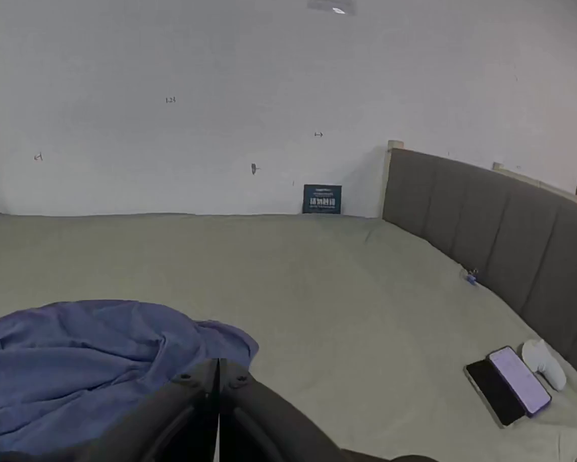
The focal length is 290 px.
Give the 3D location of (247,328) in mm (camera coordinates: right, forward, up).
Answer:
(-70, 496, -176)

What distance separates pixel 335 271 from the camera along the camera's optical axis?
0.738m

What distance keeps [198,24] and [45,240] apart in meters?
1.009

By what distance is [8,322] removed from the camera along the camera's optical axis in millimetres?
321

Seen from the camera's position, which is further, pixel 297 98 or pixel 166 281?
pixel 297 98

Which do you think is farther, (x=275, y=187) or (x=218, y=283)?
(x=275, y=187)

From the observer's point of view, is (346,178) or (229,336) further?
(346,178)

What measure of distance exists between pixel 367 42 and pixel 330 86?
0.292 metres

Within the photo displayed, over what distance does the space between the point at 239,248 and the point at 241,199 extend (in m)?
0.404

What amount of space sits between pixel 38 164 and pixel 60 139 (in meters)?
0.169

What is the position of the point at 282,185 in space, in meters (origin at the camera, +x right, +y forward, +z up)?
(-0.022, 1.208, 0.192)

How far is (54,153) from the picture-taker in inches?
36.11

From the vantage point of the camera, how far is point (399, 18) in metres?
1.067

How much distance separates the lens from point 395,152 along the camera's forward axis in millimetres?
1156

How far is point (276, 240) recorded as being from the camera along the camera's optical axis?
0.907m

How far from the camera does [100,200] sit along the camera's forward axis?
1034 mm

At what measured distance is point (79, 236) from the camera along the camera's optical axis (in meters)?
0.782

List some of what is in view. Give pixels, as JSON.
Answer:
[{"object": "grey headboard", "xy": [523, 247]}]
